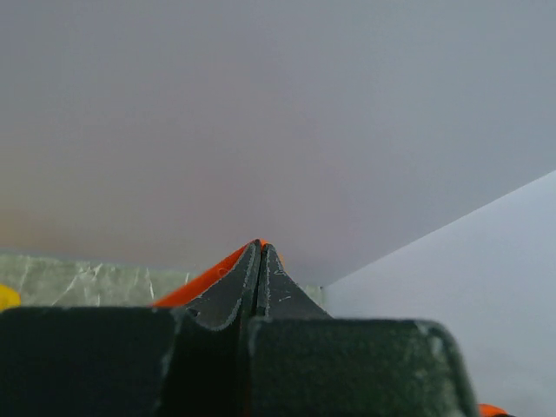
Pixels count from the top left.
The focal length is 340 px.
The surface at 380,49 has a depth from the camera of 36.9 centimeters.
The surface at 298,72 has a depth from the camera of 36.8 centimeters.
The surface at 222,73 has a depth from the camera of 34.5 centimeters.
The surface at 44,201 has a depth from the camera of 43.3 centimeters.
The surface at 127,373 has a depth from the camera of 3.0 centimeters.
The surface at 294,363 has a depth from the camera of 3.1 centimeters.
